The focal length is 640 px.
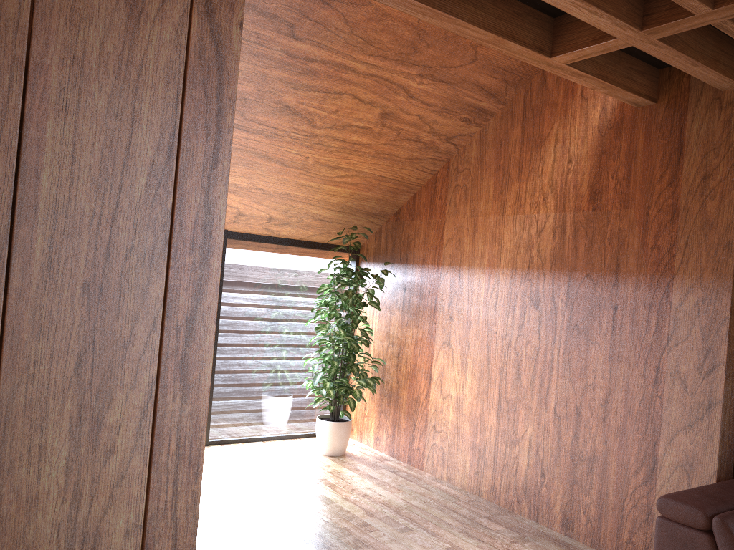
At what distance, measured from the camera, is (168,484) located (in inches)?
54.3

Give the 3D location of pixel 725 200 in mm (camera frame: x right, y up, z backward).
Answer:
(1577, 353, -2878)

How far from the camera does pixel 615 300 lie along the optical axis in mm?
3295

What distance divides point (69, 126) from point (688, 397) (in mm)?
2795

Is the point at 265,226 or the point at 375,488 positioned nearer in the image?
the point at 375,488

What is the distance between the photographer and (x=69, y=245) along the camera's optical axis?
4.09 ft

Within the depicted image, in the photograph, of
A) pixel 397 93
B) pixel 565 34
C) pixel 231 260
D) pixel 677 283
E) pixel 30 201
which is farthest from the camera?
pixel 231 260

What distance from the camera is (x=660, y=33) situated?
2372 mm

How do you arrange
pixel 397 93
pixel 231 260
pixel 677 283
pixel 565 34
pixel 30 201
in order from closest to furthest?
pixel 30 201, pixel 565 34, pixel 677 283, pixel 397 93, pixel 231 260

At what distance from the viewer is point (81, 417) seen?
1.27 metres

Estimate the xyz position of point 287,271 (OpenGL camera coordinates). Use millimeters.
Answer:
(-698, 53, -4907)

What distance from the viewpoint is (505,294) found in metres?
3.91

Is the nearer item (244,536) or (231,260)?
(244,536)

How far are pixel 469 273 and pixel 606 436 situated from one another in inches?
53.8

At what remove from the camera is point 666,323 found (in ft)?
10.0

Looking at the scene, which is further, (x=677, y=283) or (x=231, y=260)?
(x=231, y=260)

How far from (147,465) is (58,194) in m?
0.59

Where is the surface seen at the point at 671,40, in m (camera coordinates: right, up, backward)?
(1.16, 0.94, -2.49)

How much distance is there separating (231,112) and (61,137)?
1.18ft

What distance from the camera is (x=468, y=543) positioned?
127 inches

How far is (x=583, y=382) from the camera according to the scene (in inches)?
134

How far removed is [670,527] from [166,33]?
7.79ft

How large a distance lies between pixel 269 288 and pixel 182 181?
138 inches
